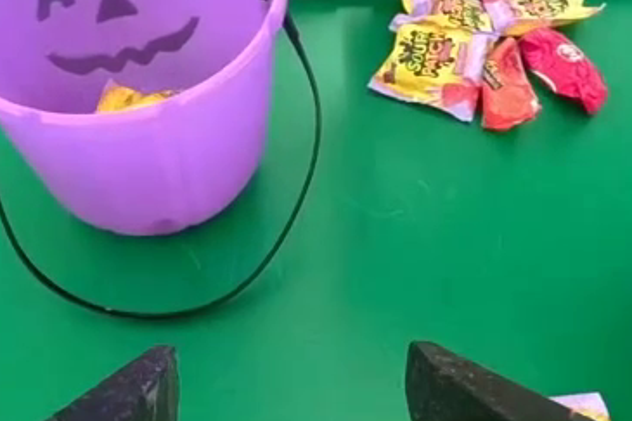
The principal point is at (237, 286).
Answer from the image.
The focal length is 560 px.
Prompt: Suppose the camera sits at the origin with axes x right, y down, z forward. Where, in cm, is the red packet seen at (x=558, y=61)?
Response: (23.4, -15.9, 39.9)

